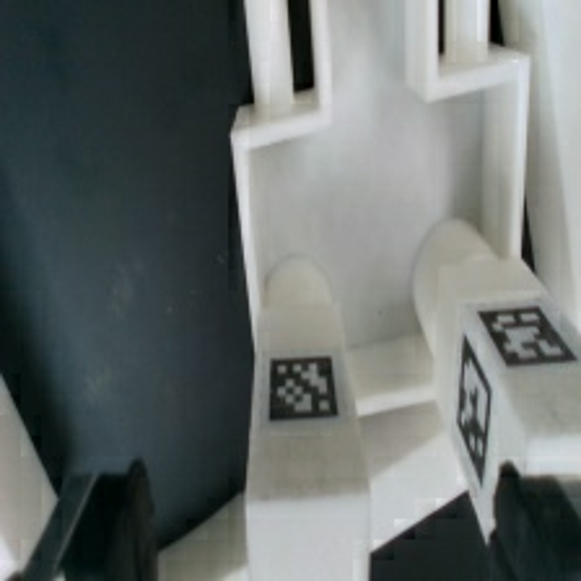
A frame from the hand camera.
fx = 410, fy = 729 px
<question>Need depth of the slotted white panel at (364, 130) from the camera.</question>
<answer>16.9 centimetres.</answer>
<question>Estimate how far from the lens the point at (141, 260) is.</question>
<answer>17.9 centimetres.</answer>
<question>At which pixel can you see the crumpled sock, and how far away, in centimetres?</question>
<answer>Not found.</answer>
